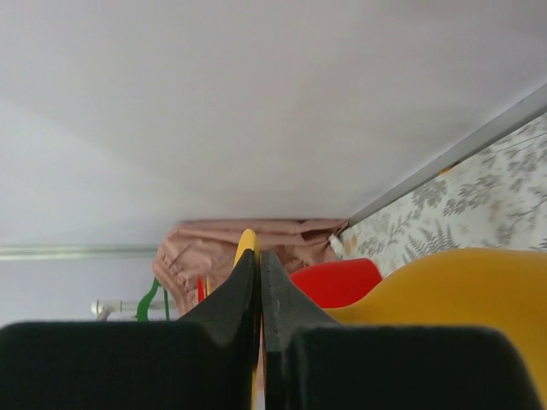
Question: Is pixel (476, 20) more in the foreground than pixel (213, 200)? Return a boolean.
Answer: True

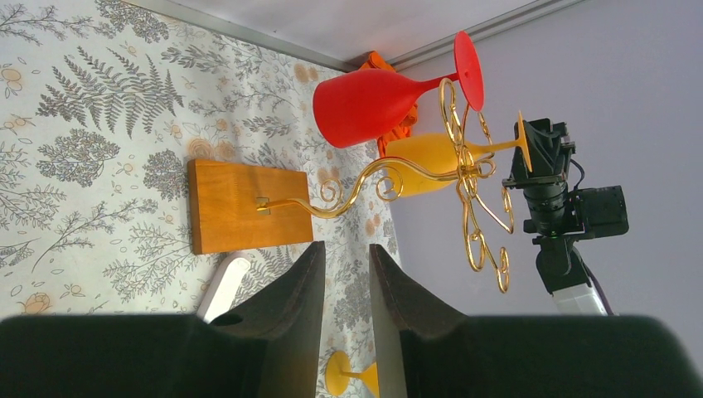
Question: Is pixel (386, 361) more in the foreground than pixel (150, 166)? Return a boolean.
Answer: True

